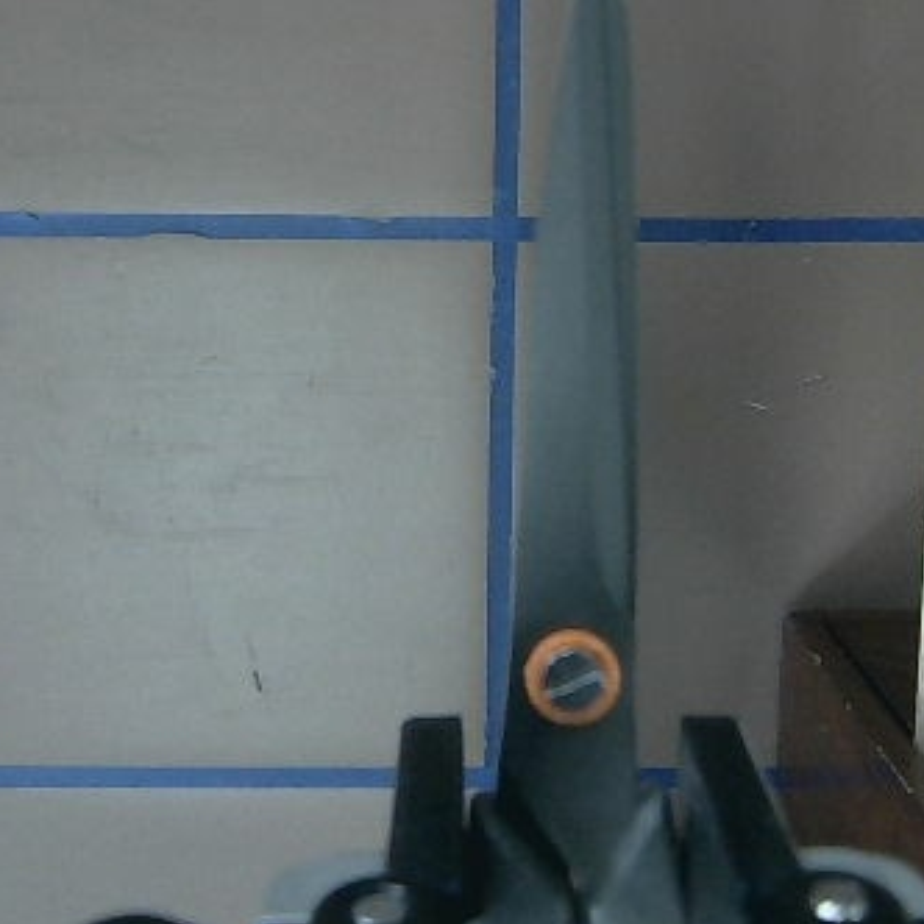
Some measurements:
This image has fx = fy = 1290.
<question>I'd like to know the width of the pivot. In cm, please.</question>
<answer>Best guess: 1 cm.</answer>
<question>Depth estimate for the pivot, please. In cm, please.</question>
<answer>Looks like 14 cm.</answer>
